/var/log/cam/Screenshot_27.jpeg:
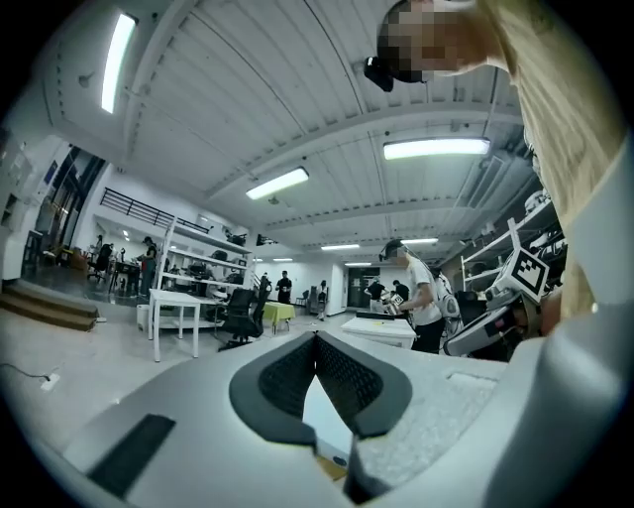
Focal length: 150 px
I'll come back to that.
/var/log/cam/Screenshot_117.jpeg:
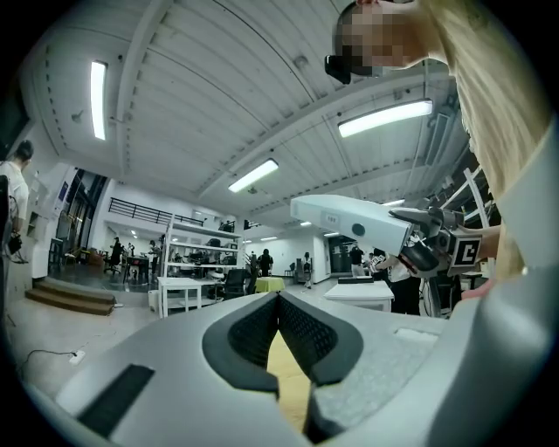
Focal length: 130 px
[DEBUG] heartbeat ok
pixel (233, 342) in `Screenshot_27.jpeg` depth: 6.8 ft.
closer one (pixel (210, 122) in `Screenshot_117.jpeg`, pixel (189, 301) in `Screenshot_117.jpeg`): Pixel (210, 122) in `Screenshot_117.jpeg`.
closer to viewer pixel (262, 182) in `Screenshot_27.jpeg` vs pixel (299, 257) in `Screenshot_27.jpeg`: Pixel (262, 182) in `Screenshot_27.jpeg`.
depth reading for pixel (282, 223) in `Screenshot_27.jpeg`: 15.1 ft.
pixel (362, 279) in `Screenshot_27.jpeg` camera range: 20.9 ft.
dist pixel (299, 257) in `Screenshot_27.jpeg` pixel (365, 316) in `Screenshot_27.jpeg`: 15.9 ft.
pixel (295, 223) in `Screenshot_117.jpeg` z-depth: 19.1 ft.
